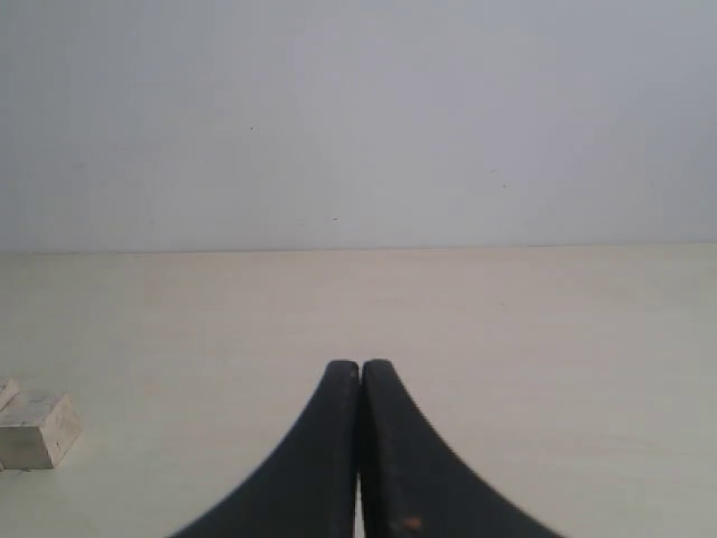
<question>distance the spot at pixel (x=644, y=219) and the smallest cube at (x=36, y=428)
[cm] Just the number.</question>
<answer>69.1</answer>
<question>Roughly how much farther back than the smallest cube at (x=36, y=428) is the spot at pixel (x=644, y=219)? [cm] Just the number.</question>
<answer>32.0</answer>
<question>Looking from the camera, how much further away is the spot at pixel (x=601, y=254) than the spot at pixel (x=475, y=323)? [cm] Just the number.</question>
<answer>13.3</answer>
